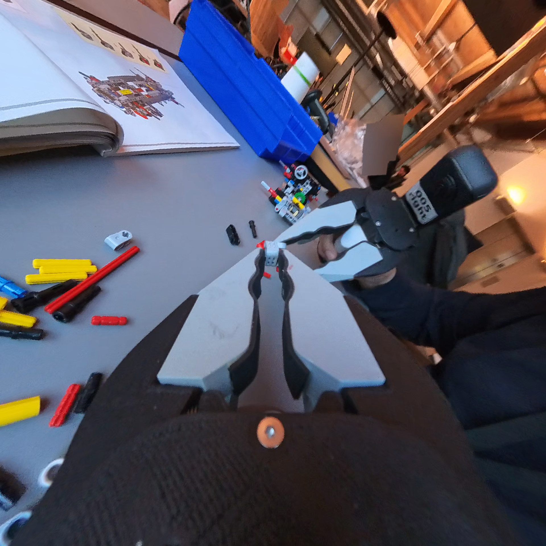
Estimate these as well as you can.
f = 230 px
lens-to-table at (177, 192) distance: 0.23 meters
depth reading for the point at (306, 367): 0.07 meters
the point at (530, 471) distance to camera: 0.18 meters
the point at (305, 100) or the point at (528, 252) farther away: the point at (528, 252)
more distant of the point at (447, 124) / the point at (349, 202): the point at (447, 124)
